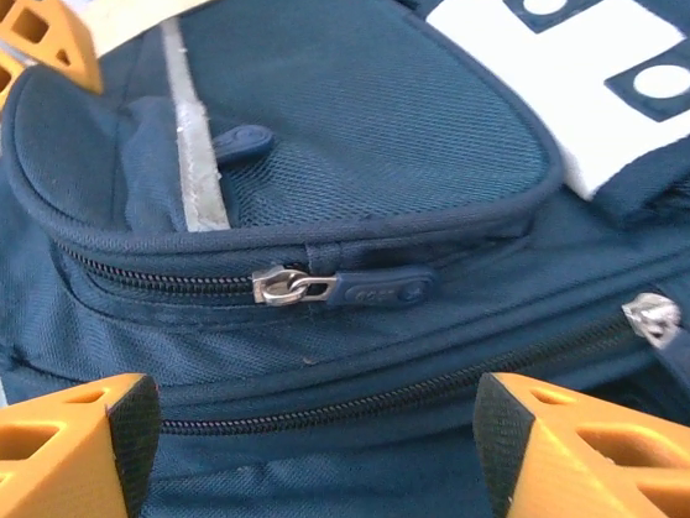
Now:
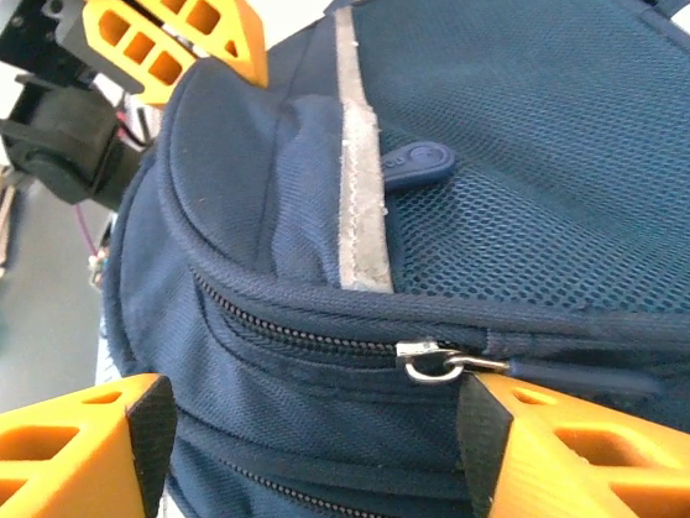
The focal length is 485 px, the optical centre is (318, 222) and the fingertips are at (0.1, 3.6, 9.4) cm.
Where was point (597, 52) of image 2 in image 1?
[377, 44]
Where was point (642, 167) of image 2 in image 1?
[412, 123]
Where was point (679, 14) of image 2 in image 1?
[430, 15]
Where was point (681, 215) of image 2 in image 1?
[438, 153]
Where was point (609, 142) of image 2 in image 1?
[389, 108]
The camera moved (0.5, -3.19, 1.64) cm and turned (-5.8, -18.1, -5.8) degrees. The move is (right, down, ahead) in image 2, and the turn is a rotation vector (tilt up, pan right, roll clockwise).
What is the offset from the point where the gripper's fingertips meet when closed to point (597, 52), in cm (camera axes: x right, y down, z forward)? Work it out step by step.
Same point in image 1: (377, 44)
Lens distortion: small
Corrected for the turn = (377, 44) rotated by (5.8, 18.1, 5.8) degrees = (576, -20)
Disparity in y = -20 - 52 = -72 px
Pixels from centre = -20 - 222 = -242 px
Depth = (focal length * move down - pixels from centre * move ahead) / disparity = (485 * (-3.19) - (-242) * 1.64) / (-72) = (-1547.15 - (-396.88)) / (-72) = -1150.27 / (-72) = 16.0 cm
Right of the camera = (x - centre x) * depth / focal length = (597 - 318) * 16.0 / 485 = 9.2 cm
Down from the camera = (y - centre y) * depth / focal length = (52 - 222) * 16.0 / 485 = -5.6 cm
From the fingertips = (right, down, depth) - fingertips = (9.2, -5.6, 16.0) - (0.1, 3.6, 9.4) = (9.1, -9.2, 6.6) cm
Between the fingers? no
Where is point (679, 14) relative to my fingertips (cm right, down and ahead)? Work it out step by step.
Same point in image 1: (430, 15)
Lens distortion: small
Corrected for the turn = (430, 15) rotated by (5.8, 18.1, 5.8) degrees = (652, -59)
Disparity in y = -59 - 14 = -73 px
Pixels from centre = -59 - 222 = -281 px
Depth = (focal length * move down - pixels from centre * move ahead) / disparity = (485 * (-3.19) - (-281) * 1.64) / (-73) = (-1547.15 - (-460.84)) / (-73) = -1086.31 / (-73) = 14.9 cm
Right of the camera: about 11.2 cm
Down from the camera: about -6.5 cm
From the fingertips = (right, down, depth) - fingertips = (11.2, -6.5, 14.9) - (0.1, 3.6, 9.4) = (11.1, -10.1, 5.5) cm
Between the fingers? no
